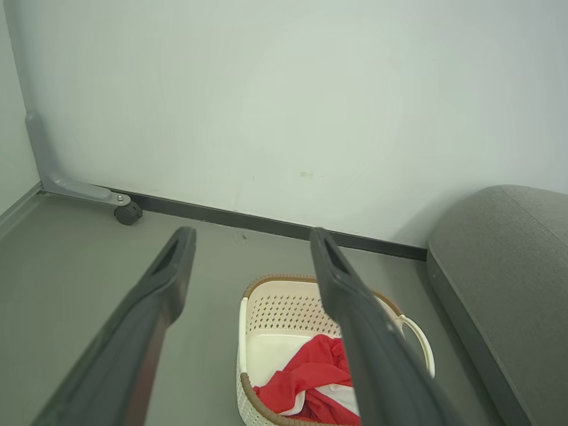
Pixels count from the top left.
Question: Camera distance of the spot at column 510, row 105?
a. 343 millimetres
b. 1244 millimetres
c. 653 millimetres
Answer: c. 653 millimetres

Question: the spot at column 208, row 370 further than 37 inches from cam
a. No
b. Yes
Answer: a. No

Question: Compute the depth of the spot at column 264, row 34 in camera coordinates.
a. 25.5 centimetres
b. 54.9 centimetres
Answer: b. 54.9 centimetres

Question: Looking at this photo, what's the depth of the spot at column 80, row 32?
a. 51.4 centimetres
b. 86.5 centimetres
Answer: a. 51.4 centimetres

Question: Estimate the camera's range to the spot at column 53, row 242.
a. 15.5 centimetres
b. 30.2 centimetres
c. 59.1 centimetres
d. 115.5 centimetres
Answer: c. 59.1 centimetres

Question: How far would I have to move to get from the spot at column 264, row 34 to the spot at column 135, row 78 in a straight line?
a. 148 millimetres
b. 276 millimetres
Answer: b. 276 millimetres

